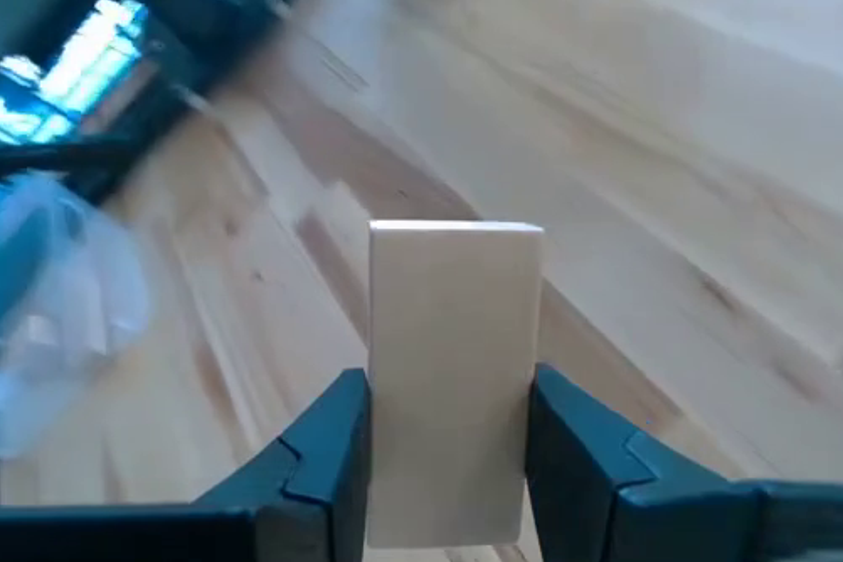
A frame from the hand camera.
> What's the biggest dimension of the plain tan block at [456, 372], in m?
0.058 m
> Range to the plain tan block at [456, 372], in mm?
93 mm
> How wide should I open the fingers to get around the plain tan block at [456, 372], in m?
0.028 m
